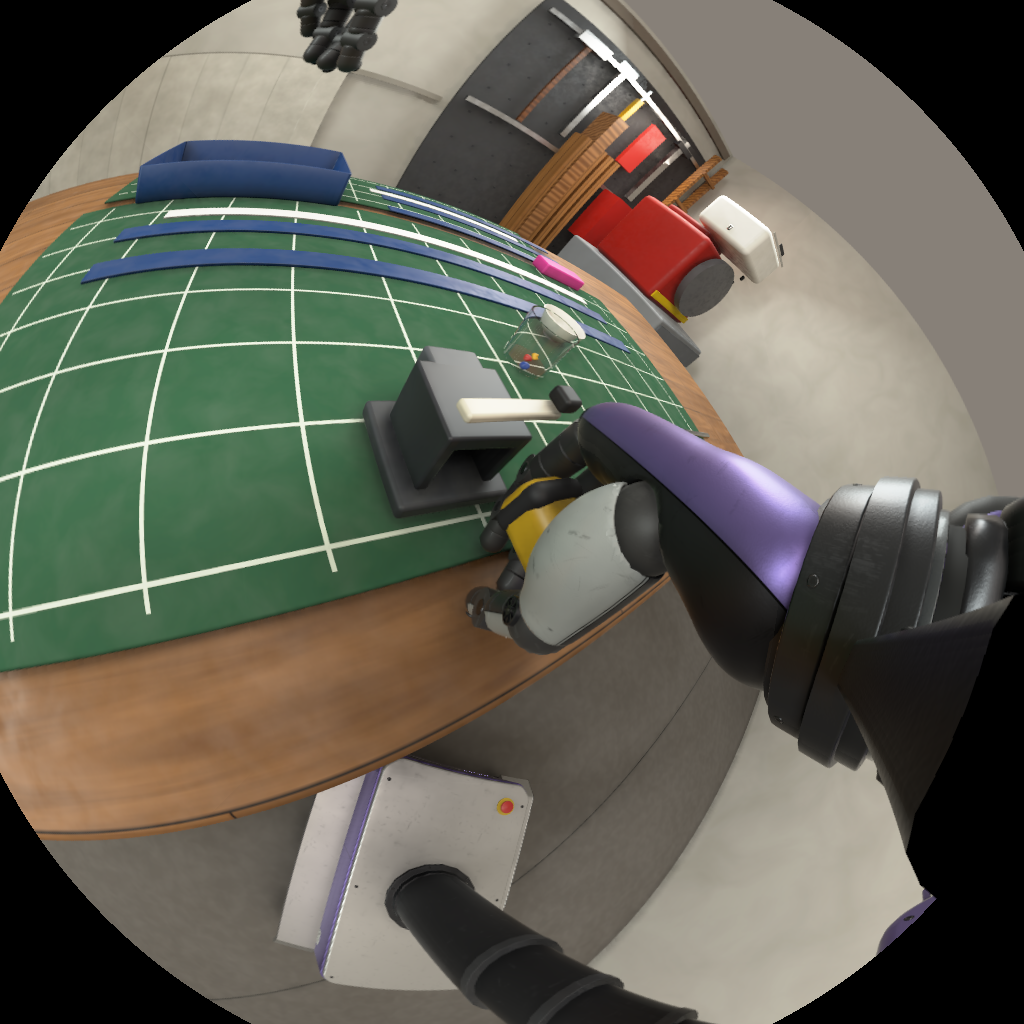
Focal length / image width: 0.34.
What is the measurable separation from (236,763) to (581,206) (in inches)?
130.11

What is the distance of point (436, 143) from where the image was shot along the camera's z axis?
1308 mm

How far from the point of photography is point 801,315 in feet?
6.417

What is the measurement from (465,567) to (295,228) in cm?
64.6

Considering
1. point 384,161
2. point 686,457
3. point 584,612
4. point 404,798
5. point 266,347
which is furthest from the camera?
point 384,161

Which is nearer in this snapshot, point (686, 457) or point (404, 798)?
point (686, 457)

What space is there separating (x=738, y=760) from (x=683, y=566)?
2551 mm

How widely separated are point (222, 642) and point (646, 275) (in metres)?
2.663

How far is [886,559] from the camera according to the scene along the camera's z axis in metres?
0.042

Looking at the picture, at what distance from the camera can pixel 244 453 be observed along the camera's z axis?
0.221m

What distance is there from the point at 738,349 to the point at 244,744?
145.49 inches

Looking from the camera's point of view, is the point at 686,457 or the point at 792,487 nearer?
the point at 792,487

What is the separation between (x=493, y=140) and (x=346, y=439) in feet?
9.025

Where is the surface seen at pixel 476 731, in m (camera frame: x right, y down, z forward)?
(-0.109, 0.677, 0.917)

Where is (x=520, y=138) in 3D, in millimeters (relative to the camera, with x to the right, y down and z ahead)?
(61, -2662, 1427)

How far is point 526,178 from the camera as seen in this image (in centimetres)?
179.6

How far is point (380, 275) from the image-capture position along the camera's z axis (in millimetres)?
435

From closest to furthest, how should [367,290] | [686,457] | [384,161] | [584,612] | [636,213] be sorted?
[686,457] < [584,612] < [367,290] < [384,161] < [636,213]

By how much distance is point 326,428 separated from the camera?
0.278 metres

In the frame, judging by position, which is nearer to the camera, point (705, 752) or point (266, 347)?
point (266, 347)

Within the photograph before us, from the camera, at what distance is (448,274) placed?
56.6 cm

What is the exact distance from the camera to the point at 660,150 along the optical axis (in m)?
1.633

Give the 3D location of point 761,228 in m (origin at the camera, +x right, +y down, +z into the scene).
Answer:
(1.541, -1.751, 1.215)
